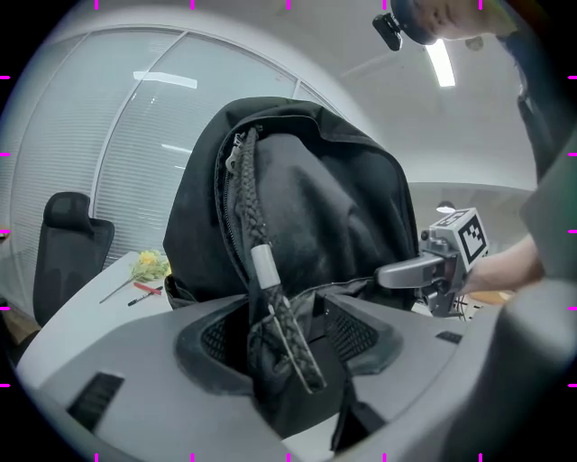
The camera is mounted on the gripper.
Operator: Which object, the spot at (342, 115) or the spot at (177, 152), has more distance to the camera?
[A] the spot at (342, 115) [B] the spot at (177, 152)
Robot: A
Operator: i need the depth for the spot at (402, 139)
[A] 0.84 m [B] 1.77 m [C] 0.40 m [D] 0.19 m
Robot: B
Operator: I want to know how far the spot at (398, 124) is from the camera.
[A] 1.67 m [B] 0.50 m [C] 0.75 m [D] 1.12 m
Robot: A
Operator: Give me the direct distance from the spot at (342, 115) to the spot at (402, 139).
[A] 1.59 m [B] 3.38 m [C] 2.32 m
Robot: A
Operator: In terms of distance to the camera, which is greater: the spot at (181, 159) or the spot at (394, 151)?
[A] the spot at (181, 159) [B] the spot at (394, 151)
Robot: B
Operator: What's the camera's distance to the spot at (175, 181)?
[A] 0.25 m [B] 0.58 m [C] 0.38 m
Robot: B
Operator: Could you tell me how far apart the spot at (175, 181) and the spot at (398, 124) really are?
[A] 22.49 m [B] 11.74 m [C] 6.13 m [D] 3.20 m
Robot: D
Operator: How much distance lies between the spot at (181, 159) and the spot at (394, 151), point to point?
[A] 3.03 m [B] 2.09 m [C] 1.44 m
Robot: A
